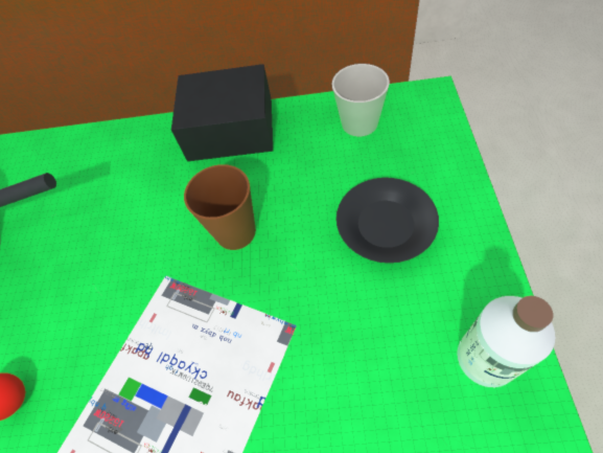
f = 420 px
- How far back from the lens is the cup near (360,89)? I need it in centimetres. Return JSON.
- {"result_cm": 71.9}
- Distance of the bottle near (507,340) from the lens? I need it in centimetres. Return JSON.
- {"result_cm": 40.1}
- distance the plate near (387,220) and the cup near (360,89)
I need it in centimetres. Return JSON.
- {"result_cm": 24.2}
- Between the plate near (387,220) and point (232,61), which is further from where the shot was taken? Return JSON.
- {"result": "point (232,61)"}
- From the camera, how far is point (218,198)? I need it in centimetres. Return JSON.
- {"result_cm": 62.3}
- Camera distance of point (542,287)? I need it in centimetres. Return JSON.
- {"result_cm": 147.6}
